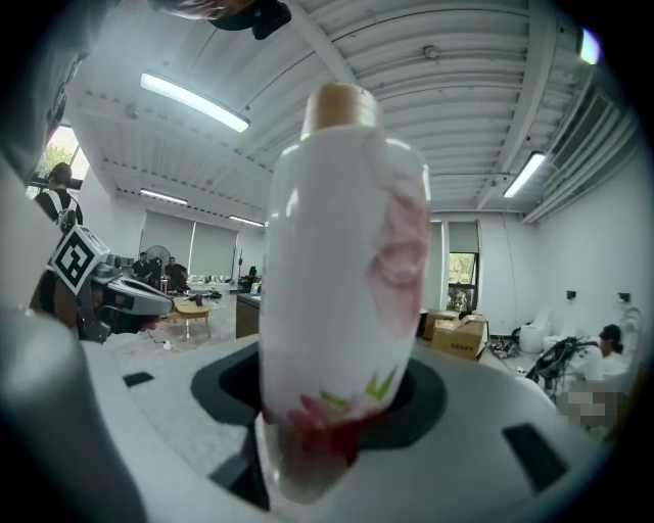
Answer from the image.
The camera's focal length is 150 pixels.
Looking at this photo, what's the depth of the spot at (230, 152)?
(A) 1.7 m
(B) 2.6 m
(A)
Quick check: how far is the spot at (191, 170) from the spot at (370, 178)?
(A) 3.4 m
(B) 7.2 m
(A)
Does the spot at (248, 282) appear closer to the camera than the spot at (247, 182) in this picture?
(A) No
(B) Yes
(A)
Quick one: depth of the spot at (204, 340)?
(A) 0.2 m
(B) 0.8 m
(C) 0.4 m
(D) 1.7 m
(D)
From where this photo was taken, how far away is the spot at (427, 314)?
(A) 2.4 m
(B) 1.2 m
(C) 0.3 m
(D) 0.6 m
(A)
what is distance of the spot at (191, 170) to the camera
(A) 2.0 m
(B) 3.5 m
(A)
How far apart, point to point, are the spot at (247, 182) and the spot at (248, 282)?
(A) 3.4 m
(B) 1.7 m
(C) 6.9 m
(A)
